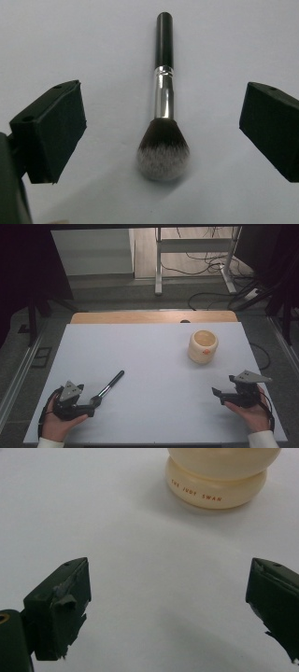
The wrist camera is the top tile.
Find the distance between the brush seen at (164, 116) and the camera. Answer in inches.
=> around 6 in
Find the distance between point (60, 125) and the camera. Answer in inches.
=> around 3 in
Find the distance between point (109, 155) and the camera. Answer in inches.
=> around 6 in
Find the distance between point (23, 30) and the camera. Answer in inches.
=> around 8 in
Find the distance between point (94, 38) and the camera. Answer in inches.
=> around 8 in
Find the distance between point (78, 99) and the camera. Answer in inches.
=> around 4 in
